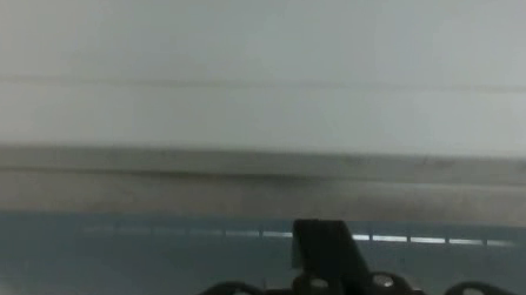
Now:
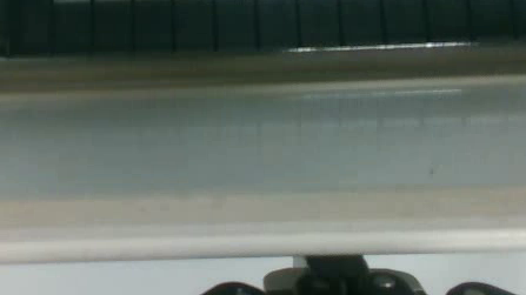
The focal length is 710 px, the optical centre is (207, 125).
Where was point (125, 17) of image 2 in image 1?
[142, 247]
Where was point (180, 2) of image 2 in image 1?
[192, 237]
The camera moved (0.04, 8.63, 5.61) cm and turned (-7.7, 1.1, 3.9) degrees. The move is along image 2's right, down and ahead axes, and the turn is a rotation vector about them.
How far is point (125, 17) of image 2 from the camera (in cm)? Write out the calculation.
Same point in image 1: (142, 247)
Lens distortion: small
Without the rotation = (142, 247) rotated by (7.7, -1.1, -3.9) degrees = (134, 155)
Shift in y = 155 - 17 = 138 px
Pixels from centre = 155 - 125 = 30 px
Depth = (focal length · move down - pixels from centre · move ahead) / shift = (710 · 8.63 - 30 · 5.61) / 138 = (6127.3 - 168.3) / 138 = 5959 / 138 = 43.2 cm
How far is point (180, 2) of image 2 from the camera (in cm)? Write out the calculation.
Same point in image 1: (192, 237)
Lens distortion: small
Without the rotation = (192, 237) rotated by (7.7, -1.1, -3.9) degrees = (183, 142)
Shift in y = 142 - 2 = 140 px
Pixels from centre = 142 - 125 = 17 px
Depth = (focal length · move down - pixels from centre · move ahead) / shift = (710 · 8.63 - 17 · 5.61) / 140 = (6127.3 - 95.37) / 140 = 6031.93 / 140 = 43.1 cm
